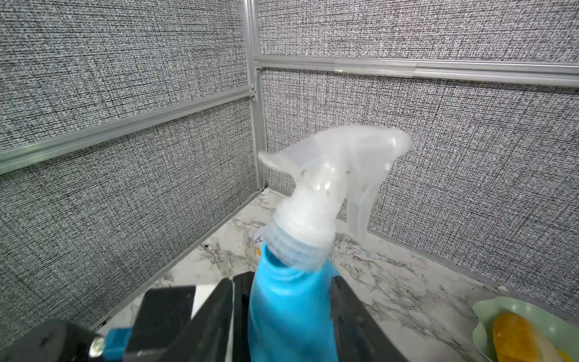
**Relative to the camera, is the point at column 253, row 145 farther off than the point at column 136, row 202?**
Yes.

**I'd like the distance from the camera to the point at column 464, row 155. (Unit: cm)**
Roughly 47.6 cm.

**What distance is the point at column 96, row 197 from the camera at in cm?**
Roughly 46.0 cm.

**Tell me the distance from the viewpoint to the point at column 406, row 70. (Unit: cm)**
Roughly 46.2 cm.

